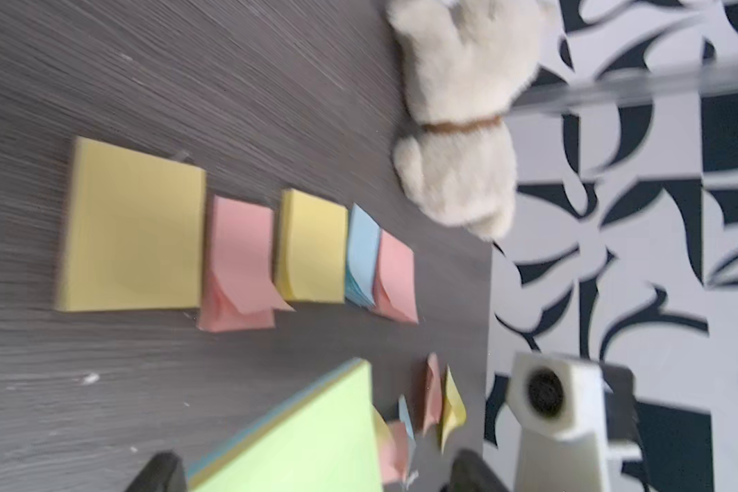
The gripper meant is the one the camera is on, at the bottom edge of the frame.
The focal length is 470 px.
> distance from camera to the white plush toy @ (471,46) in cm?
Approximately 43.8 cm.
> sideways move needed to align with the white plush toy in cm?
Close to 15.6 cm to the right.
